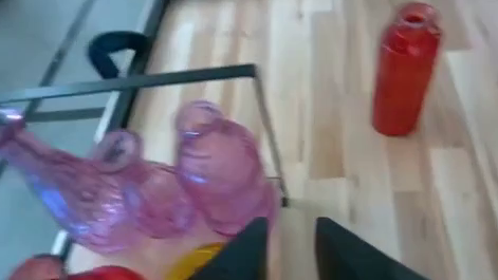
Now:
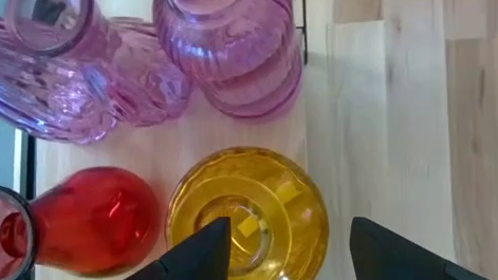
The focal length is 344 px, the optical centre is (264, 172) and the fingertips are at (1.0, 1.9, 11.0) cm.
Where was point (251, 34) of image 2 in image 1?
[232, 169]
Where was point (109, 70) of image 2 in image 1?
[141, 191]
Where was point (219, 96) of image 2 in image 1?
[212, 215]
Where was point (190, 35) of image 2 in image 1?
[195, 169]
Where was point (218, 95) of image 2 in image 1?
[212, 215]
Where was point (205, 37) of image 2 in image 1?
[204, 170]
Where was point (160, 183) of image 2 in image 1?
out of view
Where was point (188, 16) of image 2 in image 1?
[194, 157]
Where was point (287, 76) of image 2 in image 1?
[260, 202]
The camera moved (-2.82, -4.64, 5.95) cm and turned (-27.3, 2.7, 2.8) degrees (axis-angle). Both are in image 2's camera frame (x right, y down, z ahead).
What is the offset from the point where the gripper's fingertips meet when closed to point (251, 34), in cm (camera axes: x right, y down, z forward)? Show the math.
In image 1: (232, 169)
Lens distortion: small
With the camera's turn undone = (232, 169) rotated by (27.3, -2.7, -2.8) degrees = (205, -8)
Parallax in x = 205 - 251 = -46 px
Pixels from centre = 205 - 264 = -59 px
Depth = (focal length * move right - pixels from centre * move ahead) / parallax = (344 * (-2.82) - (-59) * 5.95) / (-46) = (-970.08 - (-351.05)) / (-46) = -619.03 / (-46) = 13.5 cm
Right of the camera = (x - centre x) * depth / focal length = (251 - 264) * 13.5 / 344 = -0.5 cm
Down from the camera = (y - centre y) * depth / focal length = (34 - 172) * 13.5 / 344 = -5.4 cm
From the fingertips = (right, down, depth) - fingertips = (-0.5, -5.4, 13.5) - (1.0, 1.9, 11.0) = (-1.5, -7.3, 2.5) cm
Between the fingers? no
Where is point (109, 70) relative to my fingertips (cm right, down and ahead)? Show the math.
In image 1: (141, 191)
Lens distortion: small
With the camera's turn undone = (141, 191) rotated by (27.3, -2.7, -2.8) degrees = (107, 24)
Parallax in y = 24 - 70 = -46 px
Pixels from centre = 24 - 172 = -148 px
Depth = (focal length * move down - pixels from centre * move ahead) / parallax = (344 * (-4.64) - (-148) * 5.95) / (-46) = (-1596.16 - (-880.6)) / (-46) = -715.56 / (-46) = 15.6 cm
Right of the camera = (x - centre x) * depth / focal length = (109 - 264) * 15.6 / 344 = -7.0 cm
Down from the camera = (y - centre y) * depth / focal length = (70 - 172) * 15.6 / 344 = -4.6 cm
From the fingertips = (right, down, depth) - fingertips = (-7.0, -4.6, 15.6) - (1.0, 1.9, 11.0) = (-8.0, -6.5, 4.6) cm
Between the fingers? no
